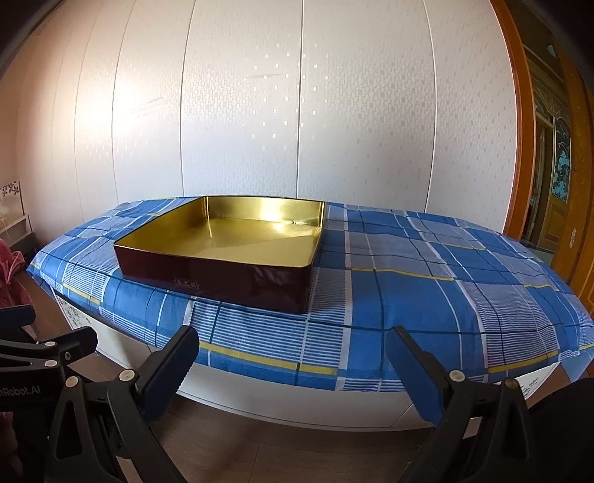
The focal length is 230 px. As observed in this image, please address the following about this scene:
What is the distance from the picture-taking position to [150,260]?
249mm

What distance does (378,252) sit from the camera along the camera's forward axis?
0.370m

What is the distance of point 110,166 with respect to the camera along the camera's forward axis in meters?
0.739

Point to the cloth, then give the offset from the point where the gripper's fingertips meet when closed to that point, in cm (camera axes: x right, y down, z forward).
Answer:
(427, 297), offset (17.1, 1.6, 12.3)

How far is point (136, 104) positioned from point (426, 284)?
1080 mm

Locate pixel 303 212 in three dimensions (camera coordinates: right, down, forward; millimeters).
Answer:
(24, -95, 489)

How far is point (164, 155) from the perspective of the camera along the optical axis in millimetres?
690

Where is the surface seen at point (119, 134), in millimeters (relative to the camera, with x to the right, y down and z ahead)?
(-740, -522, 665)

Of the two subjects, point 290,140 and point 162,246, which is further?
point 290,140

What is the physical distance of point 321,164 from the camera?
63.2 cm

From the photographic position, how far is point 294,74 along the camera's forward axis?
20.28 inches

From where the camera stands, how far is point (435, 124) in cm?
50.1

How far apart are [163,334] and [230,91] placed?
694 mm

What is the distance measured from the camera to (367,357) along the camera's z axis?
20.1 cm

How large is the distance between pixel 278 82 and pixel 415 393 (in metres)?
0.740

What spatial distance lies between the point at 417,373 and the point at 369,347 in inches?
5.58

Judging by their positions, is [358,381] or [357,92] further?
[357,92]

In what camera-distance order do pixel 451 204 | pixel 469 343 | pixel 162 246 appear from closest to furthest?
pixel 469 343
pixel 162 246
pixel 451 204
